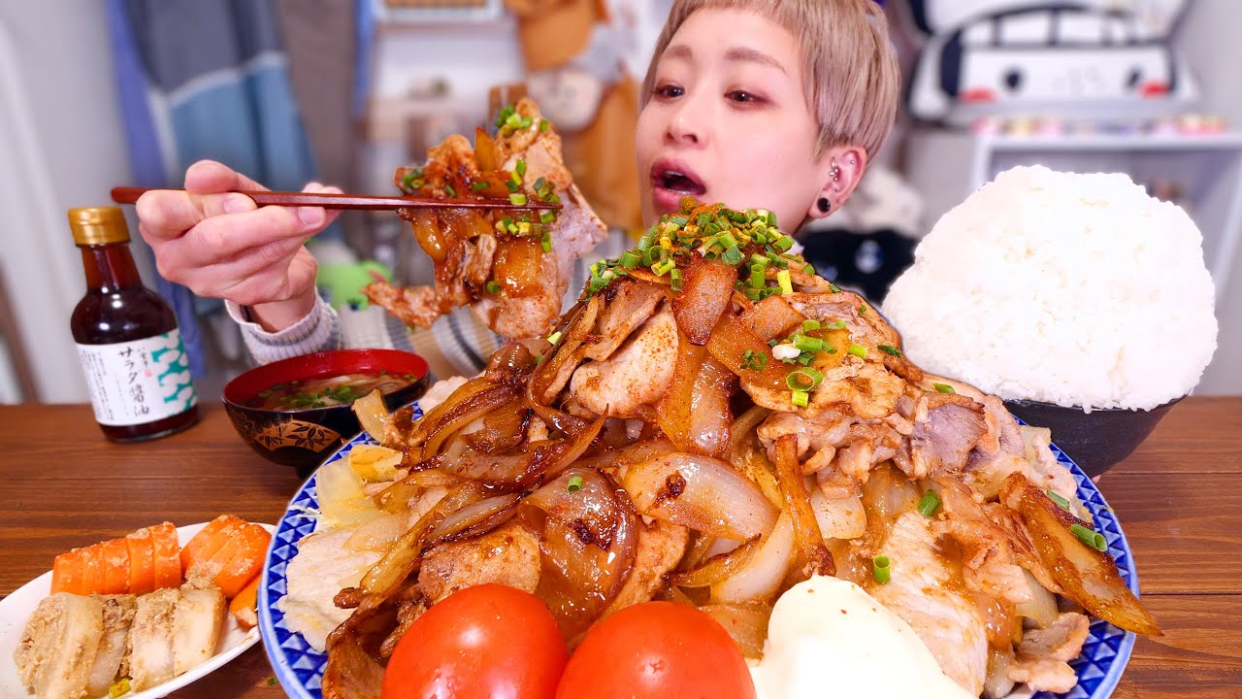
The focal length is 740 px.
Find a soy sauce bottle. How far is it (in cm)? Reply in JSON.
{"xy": [128, 339], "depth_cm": 41.0}
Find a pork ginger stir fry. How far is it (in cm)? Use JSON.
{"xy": [733, 476], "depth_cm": 26.1}
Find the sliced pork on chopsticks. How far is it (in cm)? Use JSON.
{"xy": [498, 238], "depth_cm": 36.9}
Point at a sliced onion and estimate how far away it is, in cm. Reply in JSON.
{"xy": [700, 495], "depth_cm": 25.5}
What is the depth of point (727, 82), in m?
0.429
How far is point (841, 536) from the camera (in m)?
0.266
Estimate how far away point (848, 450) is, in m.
0.270
